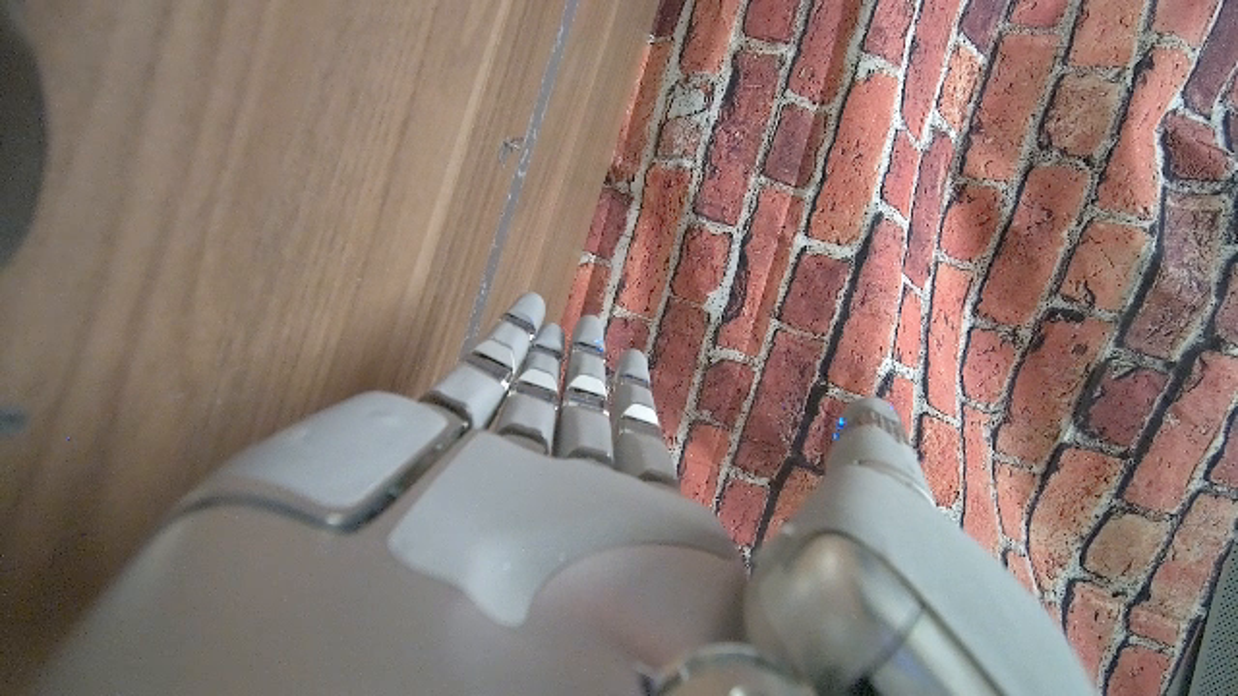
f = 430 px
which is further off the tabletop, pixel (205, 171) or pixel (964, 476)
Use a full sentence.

Of pixel (205, 171) and pixel (964, 476), pixel (964, 476) is higher.

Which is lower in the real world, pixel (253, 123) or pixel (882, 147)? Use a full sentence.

Of pixel (253, 123) and pixel (882, 147), pixel (253, 123) is lower.

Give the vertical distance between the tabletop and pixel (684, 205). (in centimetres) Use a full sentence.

Measured up from the tabletop, pixel (684, 205) is at 10.5 centimeters.

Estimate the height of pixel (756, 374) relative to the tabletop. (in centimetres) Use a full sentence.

Pixel (756, 374) is 25.1 centimeters above the tabletop.

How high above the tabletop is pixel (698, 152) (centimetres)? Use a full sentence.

Pixel (698, 152) is 10.3 centimeters above the tabletop.

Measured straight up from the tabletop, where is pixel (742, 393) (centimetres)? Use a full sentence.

Relative to the tabletop, the height of pixel (742, 393) is 24.2 centimeters.

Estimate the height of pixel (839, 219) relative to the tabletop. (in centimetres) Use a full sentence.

Pixel (839, 219) is 28.1 centimeters above the tabletop.

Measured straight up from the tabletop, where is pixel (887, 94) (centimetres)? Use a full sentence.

Measured up from the tabletop, pixel (887, 94) is at 28.9 centimeters.

